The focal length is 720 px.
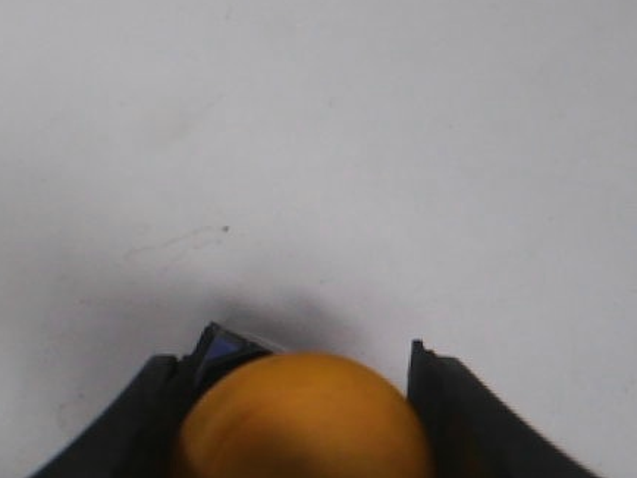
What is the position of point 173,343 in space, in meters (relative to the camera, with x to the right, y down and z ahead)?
(-0.034, 0.024, 0.167)

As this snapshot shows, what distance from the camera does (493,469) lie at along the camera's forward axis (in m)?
0.09

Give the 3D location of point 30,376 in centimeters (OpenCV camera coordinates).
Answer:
(-6.5, 3.1, 16.0)

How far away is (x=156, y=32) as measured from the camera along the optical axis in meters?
0.17

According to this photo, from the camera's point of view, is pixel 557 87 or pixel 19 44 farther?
pixel 557 87

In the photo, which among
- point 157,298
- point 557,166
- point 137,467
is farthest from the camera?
point 557,166

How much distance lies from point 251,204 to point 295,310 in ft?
0.09

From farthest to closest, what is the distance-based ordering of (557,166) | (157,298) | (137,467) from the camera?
(557,166) → (157,298) → (137,467)

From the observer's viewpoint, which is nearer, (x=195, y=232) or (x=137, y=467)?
(x=137, y=467)

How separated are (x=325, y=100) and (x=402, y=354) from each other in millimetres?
66

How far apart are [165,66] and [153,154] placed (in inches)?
0.86

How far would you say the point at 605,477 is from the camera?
18.3 centimetres

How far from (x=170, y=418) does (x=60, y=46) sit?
10.3 centimetres

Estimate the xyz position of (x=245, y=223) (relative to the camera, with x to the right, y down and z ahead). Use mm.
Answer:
(-18, -4, 173)

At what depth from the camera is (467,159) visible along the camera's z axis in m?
0.18

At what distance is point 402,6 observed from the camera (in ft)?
0.61

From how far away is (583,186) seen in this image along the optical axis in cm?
19.0

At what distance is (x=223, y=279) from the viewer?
170 millimetres

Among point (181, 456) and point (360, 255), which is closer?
point (181, 456)

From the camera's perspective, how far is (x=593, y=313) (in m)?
0.19

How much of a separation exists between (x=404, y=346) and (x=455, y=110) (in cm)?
6.1

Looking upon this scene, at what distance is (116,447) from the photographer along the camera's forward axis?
3.46 inches

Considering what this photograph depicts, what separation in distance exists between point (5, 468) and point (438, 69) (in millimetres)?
140
